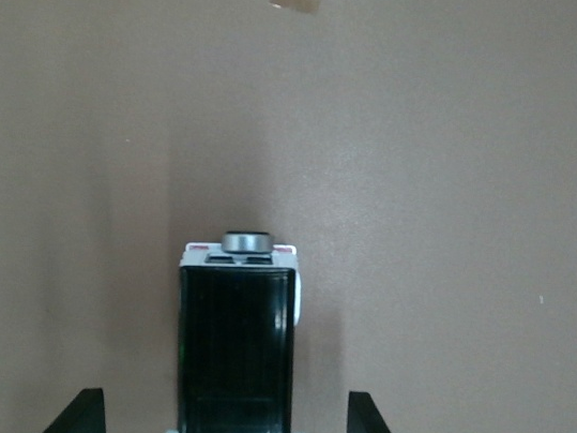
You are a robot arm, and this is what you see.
| gripper translation to the white jeep toy seen at [236, 362] (cm; positive means right and down and forward) | [0.3, -1.8, -0.4] |
